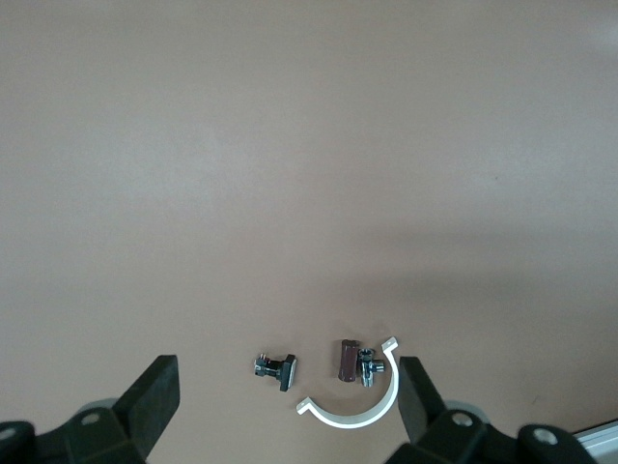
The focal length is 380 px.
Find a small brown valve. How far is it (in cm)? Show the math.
Location: (348, 359)
Opposite edges: (346, 382), (350, 340)
Apparent size = sqrt((350 - 346)^2 + (382 - 340)^2) = 42 px
Actual size: about 6.6 cm
Depth = focal length * actual size / apparent size = 380 * 6.6 / 42 = 59.7 cm
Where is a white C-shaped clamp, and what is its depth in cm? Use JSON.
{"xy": [355, 422], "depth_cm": 61.4}
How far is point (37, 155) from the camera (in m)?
0.584
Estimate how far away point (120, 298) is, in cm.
61.0
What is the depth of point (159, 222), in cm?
59.8
